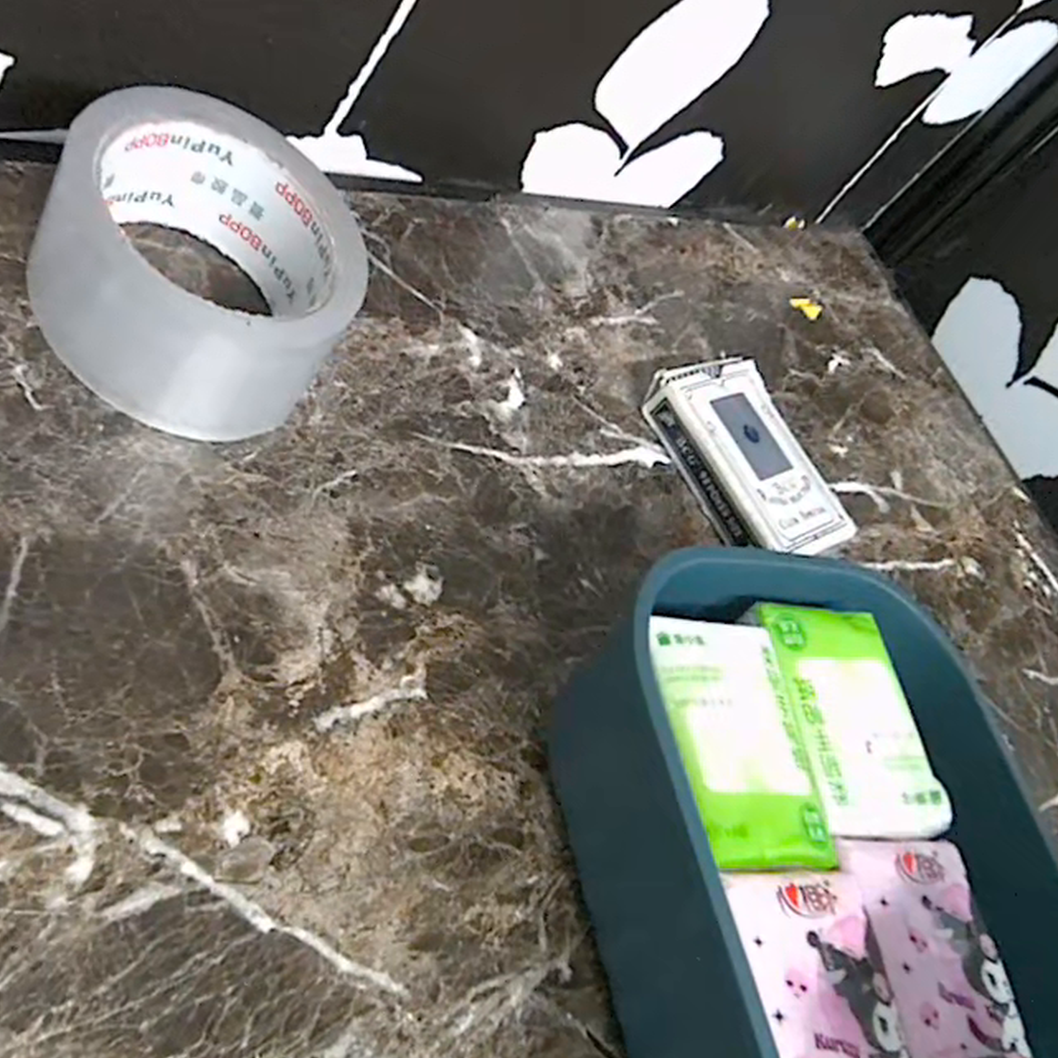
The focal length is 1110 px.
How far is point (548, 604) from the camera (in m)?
0.402
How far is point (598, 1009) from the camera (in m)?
0.329
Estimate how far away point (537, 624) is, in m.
0.394
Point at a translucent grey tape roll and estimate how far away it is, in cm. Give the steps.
Location: (170, 160)
Edges: (101, 393), (272, 130)
Span in the image = sqrt((272 - 101)^2 + (393 - 130)^2) = 314 px
True span: about 10.5 cm
Depth = focal length * true span / span in the image = 1110 * 10.5 / 314 = 37.1 cm
